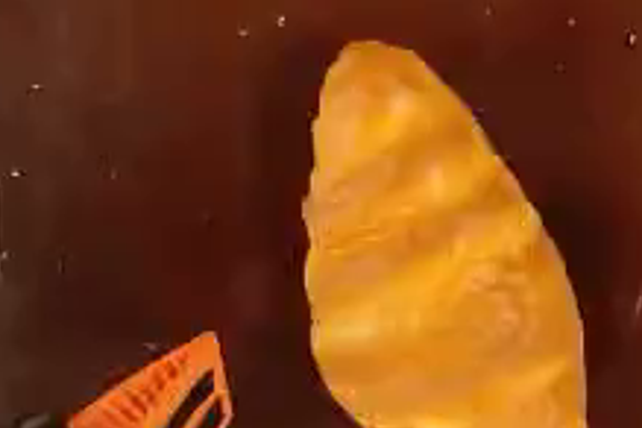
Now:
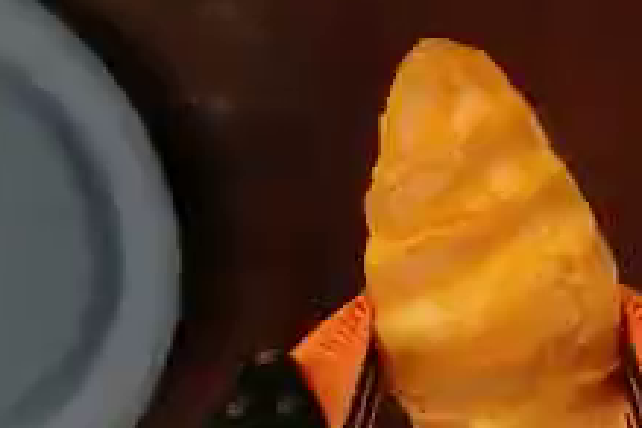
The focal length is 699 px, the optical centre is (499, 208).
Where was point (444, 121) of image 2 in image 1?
moved
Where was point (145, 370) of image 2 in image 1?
out of view
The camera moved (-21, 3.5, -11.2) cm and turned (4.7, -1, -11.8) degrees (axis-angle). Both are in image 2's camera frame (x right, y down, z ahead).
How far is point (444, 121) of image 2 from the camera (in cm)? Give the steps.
In image 1: it moved, so can't triangulate
Depth by eye ~ 16.2 cm
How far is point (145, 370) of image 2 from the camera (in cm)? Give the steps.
In image 1: out of view, so can't triangulate
Depth by eye ~ 29.3 cm
